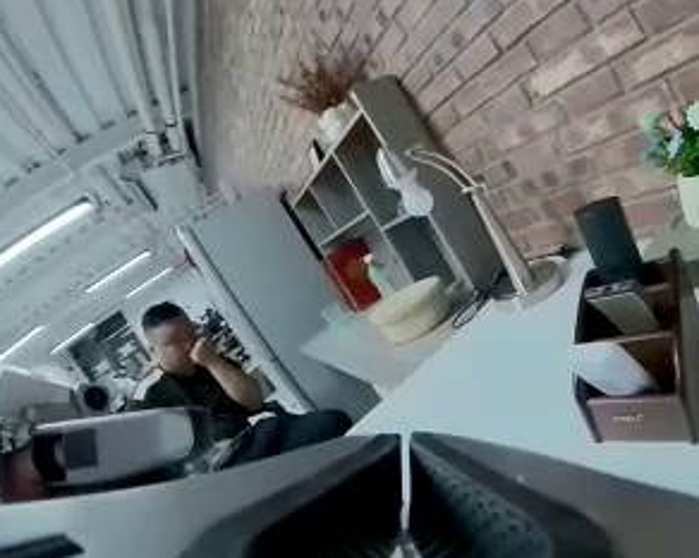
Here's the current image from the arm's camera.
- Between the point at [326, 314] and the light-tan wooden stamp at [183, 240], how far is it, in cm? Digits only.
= not visible
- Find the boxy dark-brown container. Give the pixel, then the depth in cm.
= [649, 358], 26.0 cm
